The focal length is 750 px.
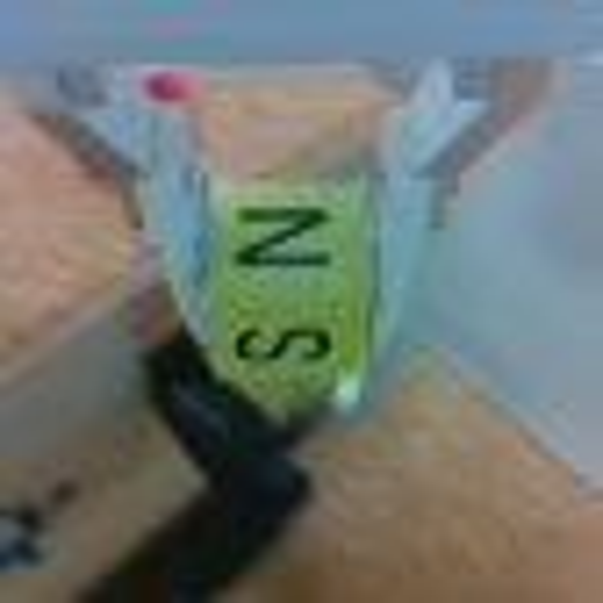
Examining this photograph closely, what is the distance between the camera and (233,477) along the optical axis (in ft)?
0.89

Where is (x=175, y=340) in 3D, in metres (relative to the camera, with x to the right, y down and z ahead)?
(-0.047, 0.014, 0.267)

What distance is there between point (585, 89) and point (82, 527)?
0.28m

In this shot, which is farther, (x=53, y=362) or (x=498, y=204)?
(x=498, y=204)

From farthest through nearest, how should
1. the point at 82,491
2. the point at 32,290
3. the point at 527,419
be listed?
the point at 527,419 → the point at 82,491 → the point at 32,290

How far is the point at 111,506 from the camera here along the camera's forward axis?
336 millimetres

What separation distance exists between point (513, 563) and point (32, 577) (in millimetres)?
244

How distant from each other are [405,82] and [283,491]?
221 millimetres

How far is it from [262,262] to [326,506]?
0.28 metres

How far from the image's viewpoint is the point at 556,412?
42.2cm

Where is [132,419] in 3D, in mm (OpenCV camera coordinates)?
(-67, 45, 290)

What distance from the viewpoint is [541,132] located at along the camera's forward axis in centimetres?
33.6

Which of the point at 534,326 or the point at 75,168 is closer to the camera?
the point at 75,168

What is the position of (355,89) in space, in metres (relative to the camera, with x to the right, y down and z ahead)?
(0.017, -0.077, 0.274)

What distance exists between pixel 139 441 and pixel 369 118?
0.518 ft

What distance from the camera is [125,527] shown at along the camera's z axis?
1.198 ft

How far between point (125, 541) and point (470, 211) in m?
0.24

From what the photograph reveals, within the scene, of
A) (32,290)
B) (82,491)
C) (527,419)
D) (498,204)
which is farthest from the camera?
(527,419)

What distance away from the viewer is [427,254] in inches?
17.07

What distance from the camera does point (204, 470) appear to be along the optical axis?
10.87 inches

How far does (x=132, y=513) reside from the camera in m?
0.36

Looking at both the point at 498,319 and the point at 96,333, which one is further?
the point at 498,319

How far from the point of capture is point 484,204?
0.38m
